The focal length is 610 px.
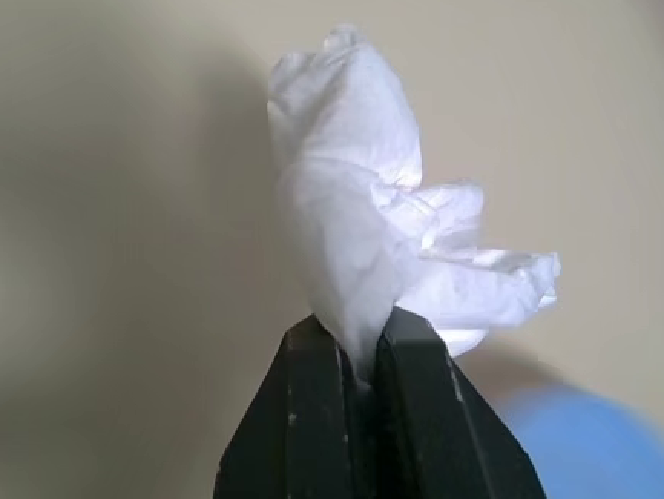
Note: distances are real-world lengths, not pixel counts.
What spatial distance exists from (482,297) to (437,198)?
20 millimetres

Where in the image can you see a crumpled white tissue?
(394, 226)

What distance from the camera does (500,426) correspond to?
2.68 inches

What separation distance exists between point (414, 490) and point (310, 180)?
0.046 metres

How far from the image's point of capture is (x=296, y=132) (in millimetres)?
102

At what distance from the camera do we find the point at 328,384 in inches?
2.70

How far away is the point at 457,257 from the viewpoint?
4.54 inches

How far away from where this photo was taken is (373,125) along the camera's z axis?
102mm

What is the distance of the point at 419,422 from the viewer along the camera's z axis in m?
0.065

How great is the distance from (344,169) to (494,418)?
0.139ft

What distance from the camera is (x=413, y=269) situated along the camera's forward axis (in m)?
0.097

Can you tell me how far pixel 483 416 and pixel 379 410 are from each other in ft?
0.039

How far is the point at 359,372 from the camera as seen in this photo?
0.250 ft

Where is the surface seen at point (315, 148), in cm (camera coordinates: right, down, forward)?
(-0.3, -1.6, 9.5)

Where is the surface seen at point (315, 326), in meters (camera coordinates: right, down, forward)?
(-0.002, 0.010, 0.080)

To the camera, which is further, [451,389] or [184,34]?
[184,34]
